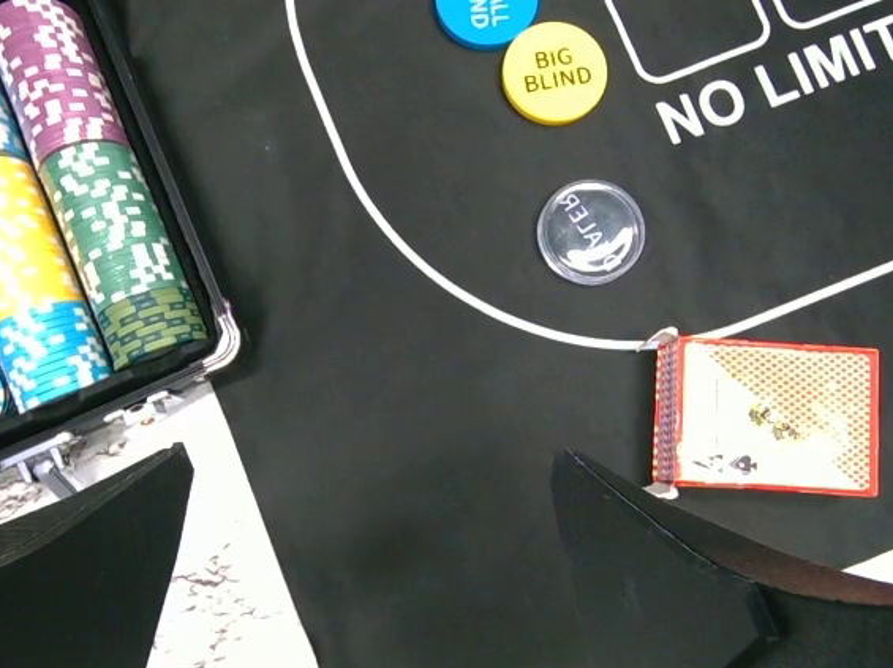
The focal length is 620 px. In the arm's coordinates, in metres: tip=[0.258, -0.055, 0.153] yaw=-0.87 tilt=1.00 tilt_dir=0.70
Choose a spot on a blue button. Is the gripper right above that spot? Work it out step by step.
Blue button: pixel (481, 24)
Going straight down, the gripper lands at: (381, 464)
Error right in the picture: about 0.049 m
Error up in the picture: about 0.213 m
Picture right, in the arm's axes = (cos(yaw), sin(yaw)) = (cos(-0.87), sin(-0.87)) = (0.645, -0.764)
Picture up, in the arm's axes = (-sin(yaw), cos(yaw)) = (0.764, 0.645)
Move = error right * picture right + error up * picture up = 0.049 * (0.645, -0.764) + 0.213 * (0.764, 0.645) = (0.194, 0.100) m
New position = tip + move = (0.258, -0.055) + (0.194, 0.100) = (0.452, 0.045) m
Distance to move = sqrt(0.194^2 + 0.100^2) = 0.218 m
Lined up (within 0.02 m)? 0.218 >= 0.02, so no
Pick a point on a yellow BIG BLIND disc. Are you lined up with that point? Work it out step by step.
Yellow BIG BLIND disc: pixel (555, 71)
Going straight down, the gripper lands at: (381, 464)
Error right in the picture: about 0.084 m
Error up in the picture: about 0.188 m
Picture right, in the arm's axes = (cos(yaw), sin(yaw)) = (cos(-0.87), sin(-0.87)) = (0.645, -0.764)
Picture up, in the arm's axes = (-sin(yaw), cos(yaw)) = (0.764, 0.645)
Move = error right * picture right + error up * picture up = 0.084 * (0.645, -0.764) + 0.188 * (0.764, 0.645) = (0.198, 0.057) m
New position = tip + move = (0.258, -0.055) + (0.198, 0.057) = (0.456, 0.002) m
Distance to move = sqrt(0.198^2 + 0.057^2) = 0.206 m
Lined up (within 0.02 m)? 0.206 >= 0.02, so no
